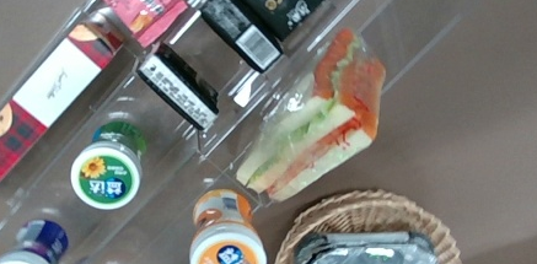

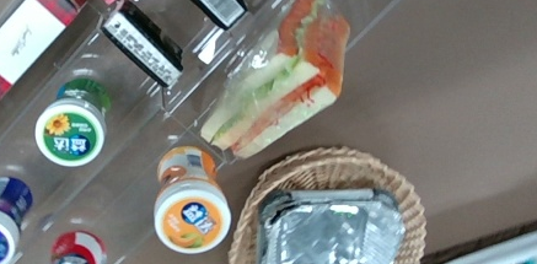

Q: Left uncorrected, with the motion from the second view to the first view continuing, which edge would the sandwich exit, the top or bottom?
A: bottom
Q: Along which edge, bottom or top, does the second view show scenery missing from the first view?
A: bottom
